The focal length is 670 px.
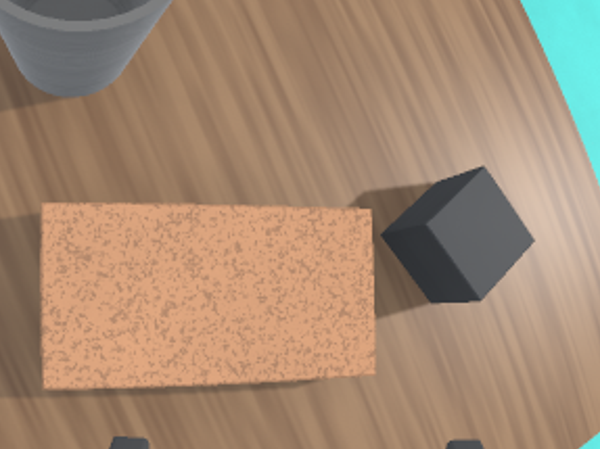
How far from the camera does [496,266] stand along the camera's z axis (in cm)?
25.5

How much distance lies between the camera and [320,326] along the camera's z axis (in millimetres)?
241

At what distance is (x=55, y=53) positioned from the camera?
182 mm

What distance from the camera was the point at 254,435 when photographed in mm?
252

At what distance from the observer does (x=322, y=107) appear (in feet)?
0.92

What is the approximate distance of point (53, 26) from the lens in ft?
0.52

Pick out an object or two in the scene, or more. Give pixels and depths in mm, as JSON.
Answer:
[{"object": "box", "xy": [203, 295], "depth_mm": 227}, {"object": "block", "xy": [458, 239], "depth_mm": 250}]

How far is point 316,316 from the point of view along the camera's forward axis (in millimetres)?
241
